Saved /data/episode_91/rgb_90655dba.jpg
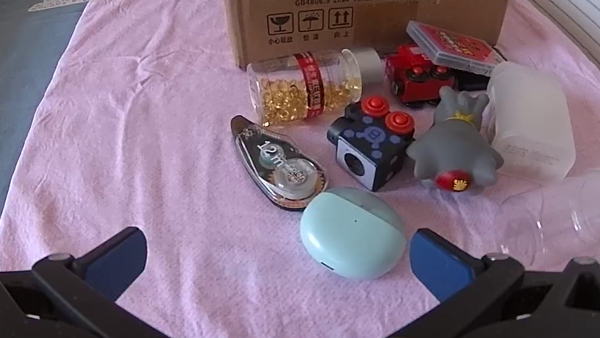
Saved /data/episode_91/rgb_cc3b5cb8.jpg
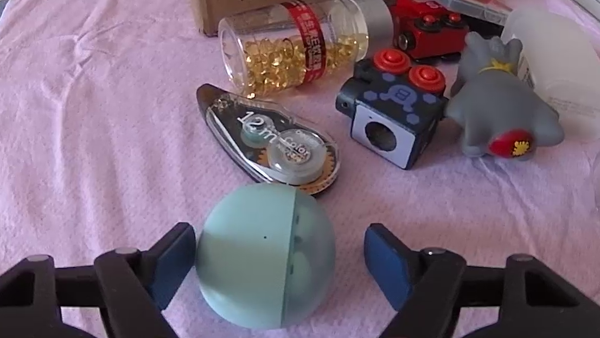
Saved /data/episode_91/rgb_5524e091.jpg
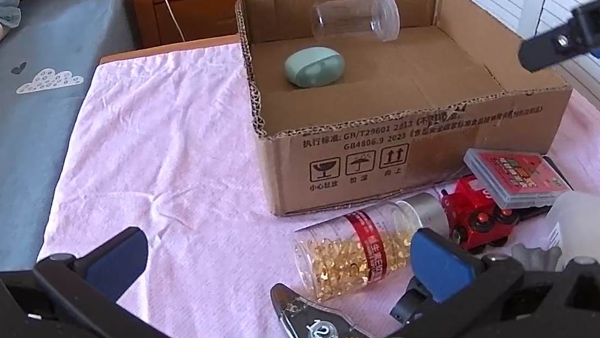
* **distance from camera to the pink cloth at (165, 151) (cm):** 34.6
